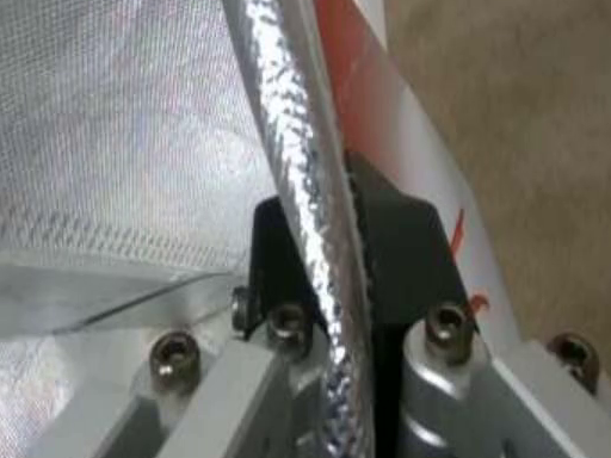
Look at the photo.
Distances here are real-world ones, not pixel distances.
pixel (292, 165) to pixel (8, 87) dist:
94 mm
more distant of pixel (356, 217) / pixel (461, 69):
Pixel (461, 69)
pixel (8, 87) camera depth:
150 mm
